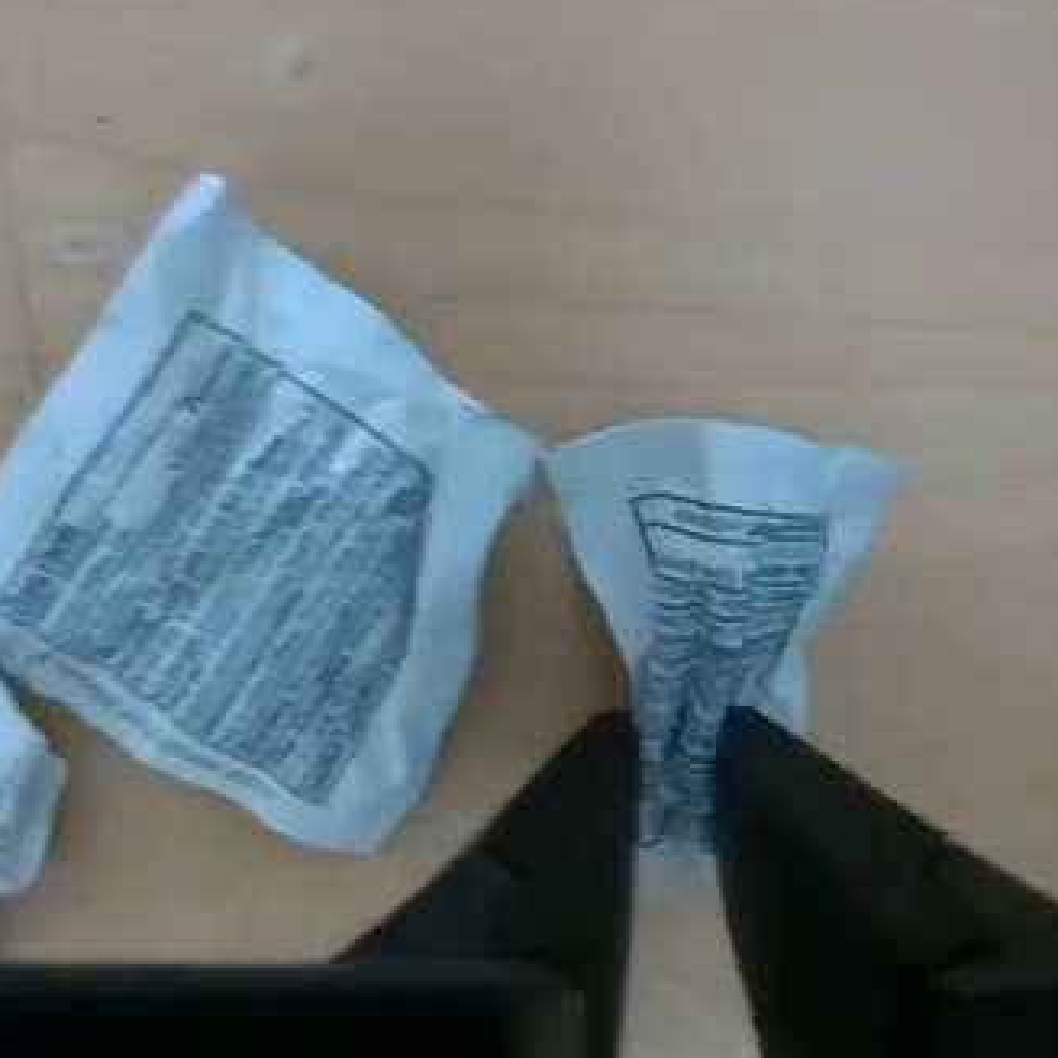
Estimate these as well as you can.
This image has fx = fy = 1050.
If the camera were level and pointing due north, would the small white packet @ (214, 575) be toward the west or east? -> west
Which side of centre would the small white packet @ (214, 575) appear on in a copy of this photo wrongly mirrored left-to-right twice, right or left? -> left
